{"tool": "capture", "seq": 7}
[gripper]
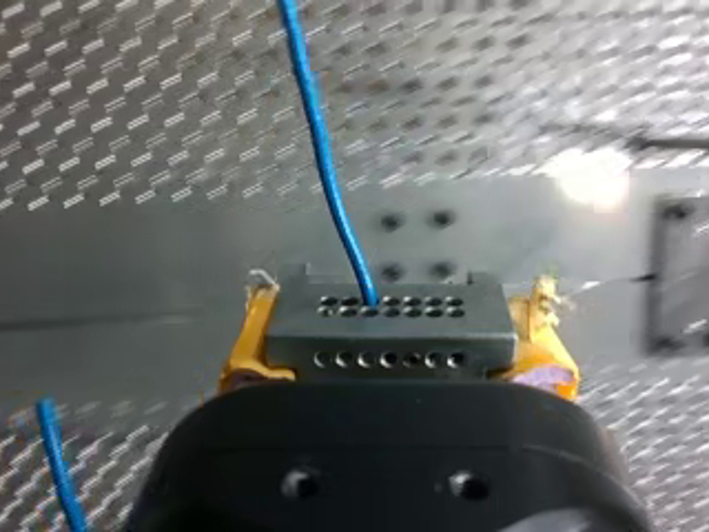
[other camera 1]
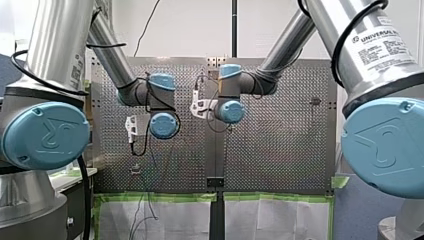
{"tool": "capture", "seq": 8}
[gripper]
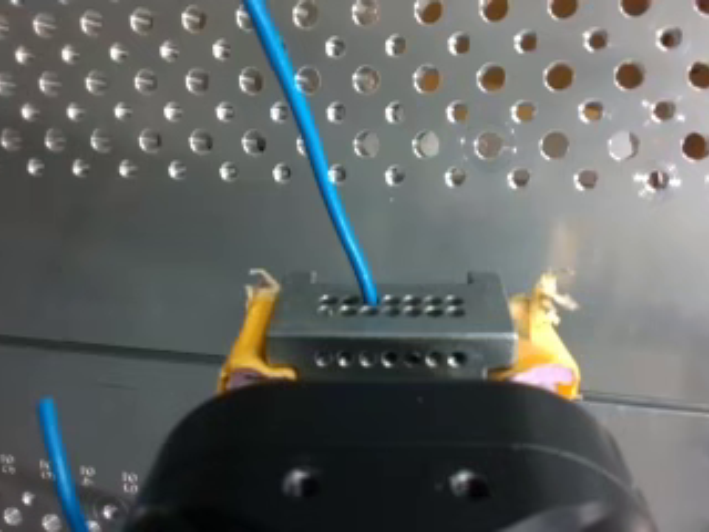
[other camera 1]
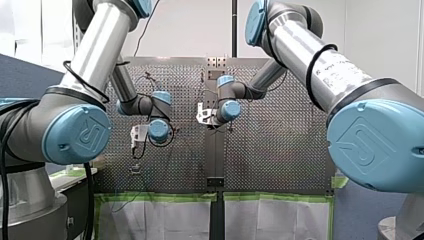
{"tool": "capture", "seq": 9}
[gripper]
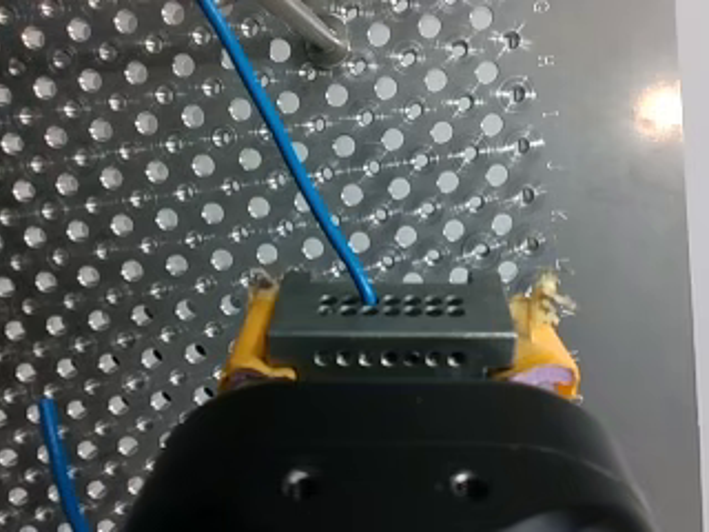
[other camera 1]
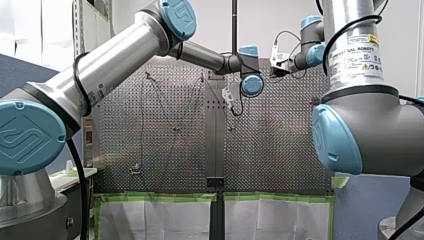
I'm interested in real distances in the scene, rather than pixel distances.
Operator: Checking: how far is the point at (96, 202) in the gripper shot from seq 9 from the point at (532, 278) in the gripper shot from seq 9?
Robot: The point at (96, 202) in the gripper shot from seq 9 and the point at (532, 278) in the gripper shot from seq 9 are 18.8cm apart.
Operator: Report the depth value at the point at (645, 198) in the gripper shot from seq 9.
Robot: The depth of the point at (645, 198) in the gripper shot from seq 9 is 26.0cm.
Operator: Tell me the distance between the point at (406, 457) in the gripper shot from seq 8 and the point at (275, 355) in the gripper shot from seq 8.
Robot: The 3D distance between the point at (406, 457) in the gripper shot from seq 8 and the point at (275, 355) in the gripper shot from seq 8 comes to 4.8cm.
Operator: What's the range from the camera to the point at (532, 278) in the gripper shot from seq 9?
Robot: Seen from the camera, the point at (532, 278) in the gripper shot from seq 9 lies at a depth of 27.2cm.
